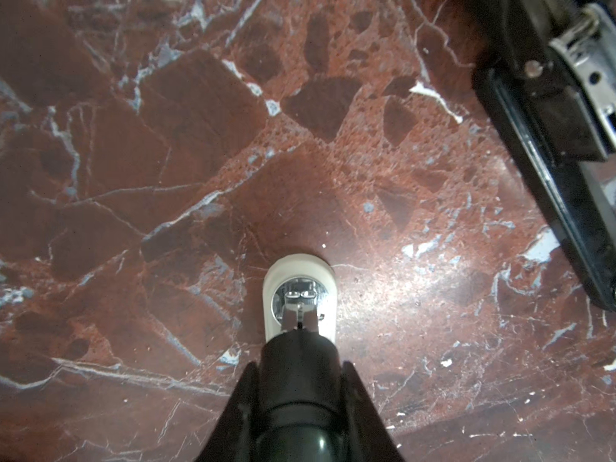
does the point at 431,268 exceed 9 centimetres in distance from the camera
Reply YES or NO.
YES
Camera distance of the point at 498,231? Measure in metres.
Approximately 0.131 metres.
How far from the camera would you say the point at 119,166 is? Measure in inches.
Estimated at 4.3 inches.
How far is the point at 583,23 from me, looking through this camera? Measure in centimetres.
Close to 8.4 centimetres.
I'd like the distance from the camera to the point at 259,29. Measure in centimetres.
The depth is 9.9 centimetres.
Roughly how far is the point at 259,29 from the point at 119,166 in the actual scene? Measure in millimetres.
Best guess: 79 millimetres.
